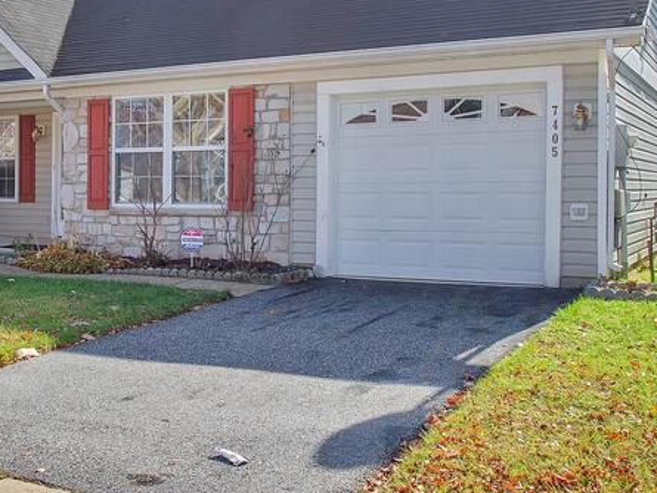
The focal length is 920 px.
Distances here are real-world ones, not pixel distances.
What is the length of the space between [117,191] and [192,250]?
1.64 m

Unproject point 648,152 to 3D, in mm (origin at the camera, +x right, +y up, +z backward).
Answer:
(4399, 1386, -13824)

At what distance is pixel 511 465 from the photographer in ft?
15.0

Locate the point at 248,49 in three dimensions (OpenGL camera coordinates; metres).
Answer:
(-1.02, 2.50, -11.47)

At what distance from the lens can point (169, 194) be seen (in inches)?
481

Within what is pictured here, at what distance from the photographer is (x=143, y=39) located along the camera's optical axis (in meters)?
12.8

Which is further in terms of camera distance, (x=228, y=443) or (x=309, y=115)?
(x=309, y=115)

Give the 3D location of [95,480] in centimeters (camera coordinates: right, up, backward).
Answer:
(-113, -112, -447)

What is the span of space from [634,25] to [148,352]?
5773 millimetres

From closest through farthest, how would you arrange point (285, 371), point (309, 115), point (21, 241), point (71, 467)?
point (71, 467) < point (285, 371) < point (309, 115) < point (21, 241)

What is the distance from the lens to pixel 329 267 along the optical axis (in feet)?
37.1

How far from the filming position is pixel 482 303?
31.0 feet

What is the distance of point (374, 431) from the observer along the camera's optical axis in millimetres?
5250

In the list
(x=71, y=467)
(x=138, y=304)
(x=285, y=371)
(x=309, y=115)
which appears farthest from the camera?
(x=309, y=115)

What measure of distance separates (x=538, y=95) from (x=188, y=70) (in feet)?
13.8

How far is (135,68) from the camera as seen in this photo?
39.1ft

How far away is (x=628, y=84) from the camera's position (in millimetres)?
11836

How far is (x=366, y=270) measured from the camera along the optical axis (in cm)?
1124

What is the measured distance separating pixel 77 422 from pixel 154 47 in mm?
8042

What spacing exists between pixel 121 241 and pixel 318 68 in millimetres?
3780

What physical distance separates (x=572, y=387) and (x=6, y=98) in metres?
10.3

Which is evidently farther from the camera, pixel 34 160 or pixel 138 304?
pixel 34 160

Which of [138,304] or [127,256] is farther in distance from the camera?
[127,256]
